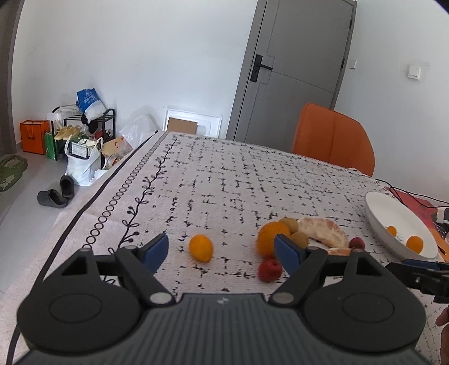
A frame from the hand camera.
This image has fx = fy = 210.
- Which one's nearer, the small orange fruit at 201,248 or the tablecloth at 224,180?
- Closer: the small orange fruit
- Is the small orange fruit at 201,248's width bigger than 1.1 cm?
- Yes
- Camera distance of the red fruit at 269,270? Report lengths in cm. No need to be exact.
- I'd say 18 cm.
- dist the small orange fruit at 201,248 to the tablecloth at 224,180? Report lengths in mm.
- It's about 161 mm.
